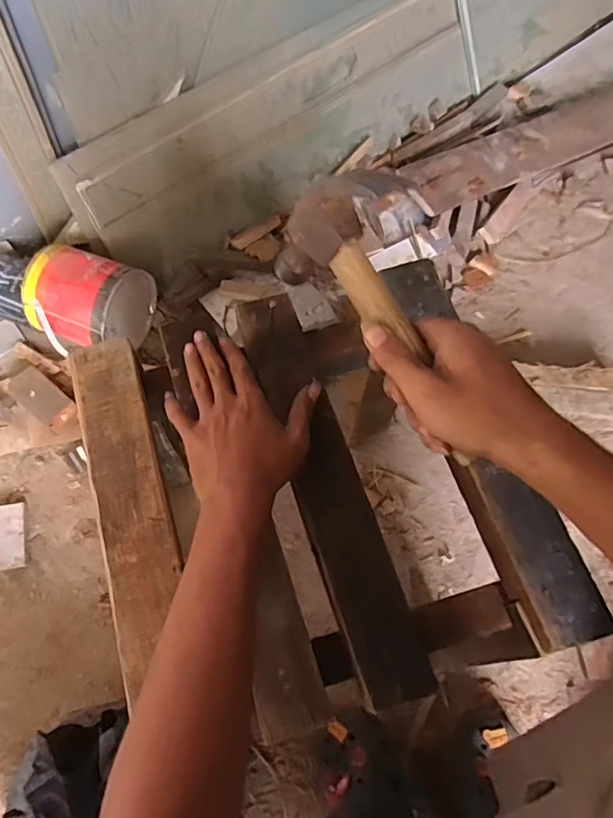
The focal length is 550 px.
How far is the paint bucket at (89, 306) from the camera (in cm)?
90.8
